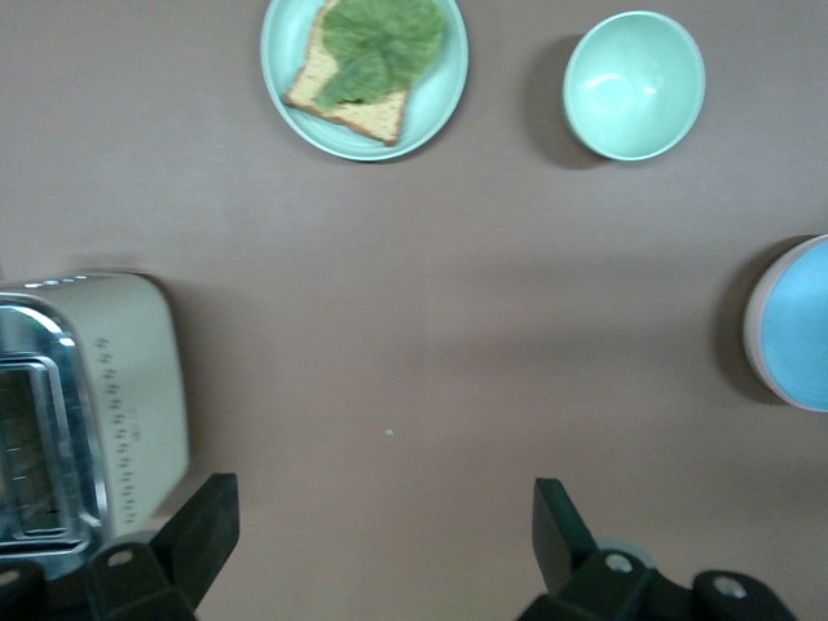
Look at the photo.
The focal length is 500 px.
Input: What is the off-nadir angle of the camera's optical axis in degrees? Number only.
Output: 10
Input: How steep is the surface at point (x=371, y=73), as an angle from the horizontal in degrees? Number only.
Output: 1
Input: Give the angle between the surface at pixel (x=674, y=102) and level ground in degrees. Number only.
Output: 52
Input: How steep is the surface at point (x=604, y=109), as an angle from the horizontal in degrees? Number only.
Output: 7
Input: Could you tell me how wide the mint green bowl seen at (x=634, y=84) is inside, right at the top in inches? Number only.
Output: 5
